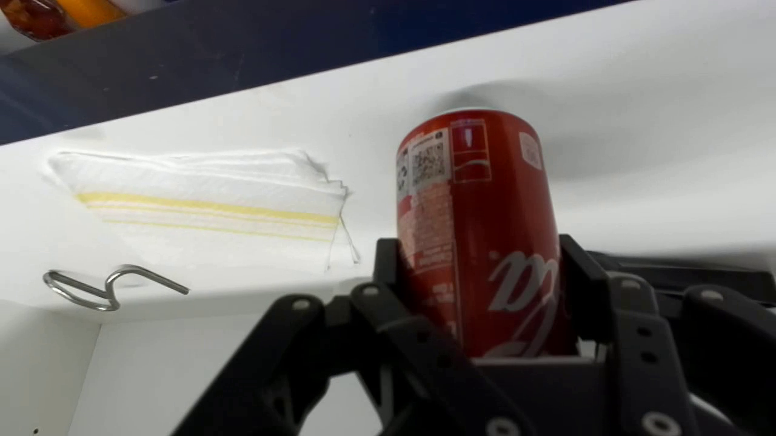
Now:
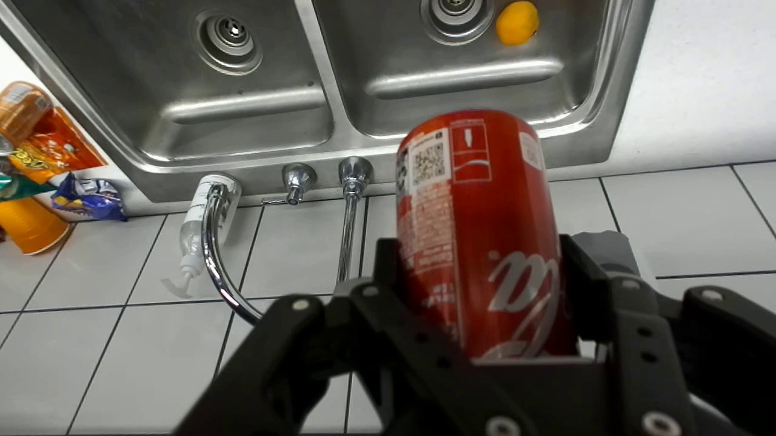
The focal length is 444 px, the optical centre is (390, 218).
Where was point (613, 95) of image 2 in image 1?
out of view
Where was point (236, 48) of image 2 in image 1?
out of view
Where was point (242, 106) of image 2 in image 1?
out of view
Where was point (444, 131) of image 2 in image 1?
moved
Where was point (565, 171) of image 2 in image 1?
out of view
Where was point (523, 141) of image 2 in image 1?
moved
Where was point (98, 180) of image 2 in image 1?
out of view
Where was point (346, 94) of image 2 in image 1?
out of view
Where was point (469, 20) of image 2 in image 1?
out of view
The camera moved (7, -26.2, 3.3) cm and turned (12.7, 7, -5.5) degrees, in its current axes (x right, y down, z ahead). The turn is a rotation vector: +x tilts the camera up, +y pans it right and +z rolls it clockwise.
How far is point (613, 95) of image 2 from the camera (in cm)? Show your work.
Same point in image 1: out of view, so can't triangulate
Depth ≈ 59.0 cm
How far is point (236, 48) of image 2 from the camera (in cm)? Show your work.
Same point in image 1: out of view, so can't triangulate
Depth ≈ 71.9 cm
